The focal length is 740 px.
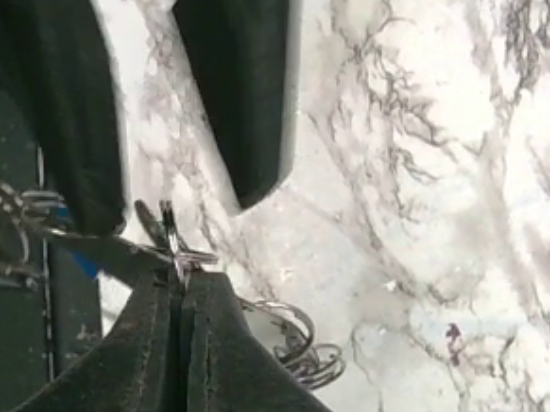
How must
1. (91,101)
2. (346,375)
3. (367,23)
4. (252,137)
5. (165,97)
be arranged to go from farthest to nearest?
(367,23)
(165,97)
(346,375)
(252,137)
(91,101)

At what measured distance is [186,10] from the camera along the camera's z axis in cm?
14.7

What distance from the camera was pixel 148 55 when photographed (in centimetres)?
48.5

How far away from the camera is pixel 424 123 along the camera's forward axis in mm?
495

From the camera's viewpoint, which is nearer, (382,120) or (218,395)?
(218,395)

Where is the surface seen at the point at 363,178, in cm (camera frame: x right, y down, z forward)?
(5.6, -1.8, 47.8)

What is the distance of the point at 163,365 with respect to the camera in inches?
3.65

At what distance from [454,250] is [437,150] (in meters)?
0.067

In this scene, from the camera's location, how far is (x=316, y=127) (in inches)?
19.08

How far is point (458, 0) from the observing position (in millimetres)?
526

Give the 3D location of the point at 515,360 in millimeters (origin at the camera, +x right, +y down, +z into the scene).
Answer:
(143, 92, 456)

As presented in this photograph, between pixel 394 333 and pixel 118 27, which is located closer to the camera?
pixel 394 333

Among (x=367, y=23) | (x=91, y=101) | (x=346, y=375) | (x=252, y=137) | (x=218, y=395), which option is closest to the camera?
(x=218, y=395)

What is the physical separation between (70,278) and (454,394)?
0.238 m

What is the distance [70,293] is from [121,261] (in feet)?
0.971

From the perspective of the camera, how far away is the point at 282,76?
12.8 centimetres

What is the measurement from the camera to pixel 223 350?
97 mm

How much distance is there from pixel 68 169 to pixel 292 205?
356mm

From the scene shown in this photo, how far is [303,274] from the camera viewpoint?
45.5 cm

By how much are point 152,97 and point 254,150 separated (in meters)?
0.357

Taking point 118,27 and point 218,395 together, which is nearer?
point 218,395

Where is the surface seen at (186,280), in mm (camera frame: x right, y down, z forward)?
(-16, 13, 133)

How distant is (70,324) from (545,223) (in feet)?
0.994
